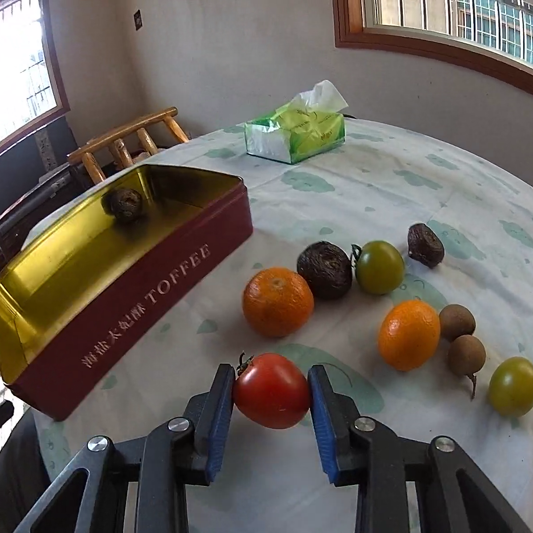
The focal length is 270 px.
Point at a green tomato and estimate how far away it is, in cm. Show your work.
Location: (380, 266)
Opposite edges: (373, 240), (385, 294)
Size in pixels = √((385 - 373)² + (294 - 240)²) = 55 px
Real size ≈ 3.6 cm
Depth = focal length · real size / size in pixels = 270 · 3.6 / 55 = 17.7 cm
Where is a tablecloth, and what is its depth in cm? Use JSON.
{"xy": [473, 187], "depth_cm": 28.8}
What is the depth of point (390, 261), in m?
0.163
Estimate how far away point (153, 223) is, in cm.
27.0
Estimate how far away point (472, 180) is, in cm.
30.2
